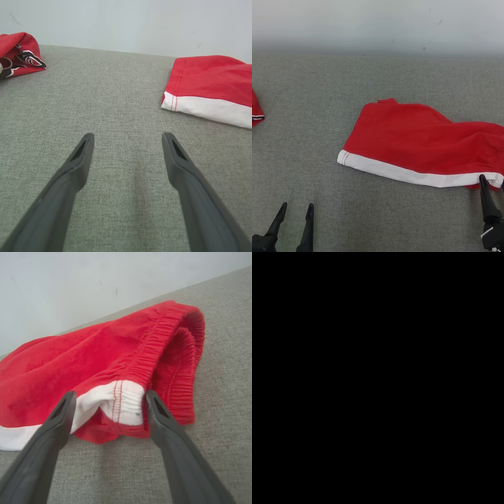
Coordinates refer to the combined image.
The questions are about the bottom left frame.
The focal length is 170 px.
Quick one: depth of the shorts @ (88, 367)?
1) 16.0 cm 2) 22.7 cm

1

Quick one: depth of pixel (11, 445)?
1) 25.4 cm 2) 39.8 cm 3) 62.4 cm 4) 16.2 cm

4

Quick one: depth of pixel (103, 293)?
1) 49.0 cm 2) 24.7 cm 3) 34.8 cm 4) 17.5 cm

1

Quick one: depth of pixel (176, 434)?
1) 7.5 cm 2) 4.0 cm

1

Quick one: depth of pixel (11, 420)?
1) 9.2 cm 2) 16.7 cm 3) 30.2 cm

2

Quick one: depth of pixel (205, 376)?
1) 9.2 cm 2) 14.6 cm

2

